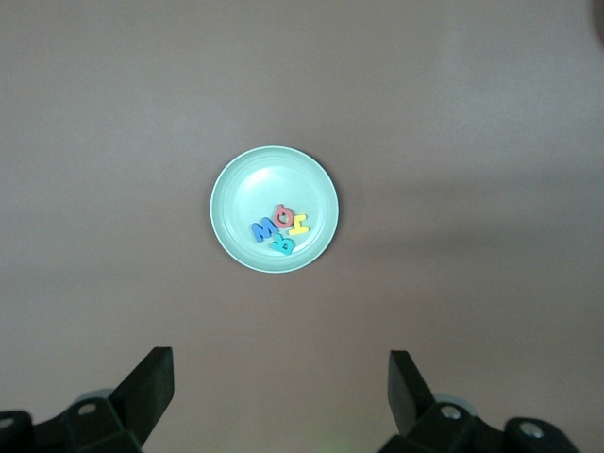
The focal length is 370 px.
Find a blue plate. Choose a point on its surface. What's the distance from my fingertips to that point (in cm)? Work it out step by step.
Where the fingertips would meet: pixel (282, 368), depth: about 16.4 cm
Blue plate: pixel (269, 176), depth: about 57.7 cm
Forward = object depth - fingertip depth = 57.7 - 16.4 = 41.3 cm
Right of the fingertips: about -4.6 cm
Down from the fingertips: about -14.7 cm
Total distance = sqrt(forward^2 + right^2 + down^2) = sqrt(41.3^2 + (-4.6)^2 + (-14.7)^2) = 44.1 cm
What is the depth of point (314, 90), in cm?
55.4
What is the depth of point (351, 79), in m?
0.551
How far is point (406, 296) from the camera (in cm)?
61.5
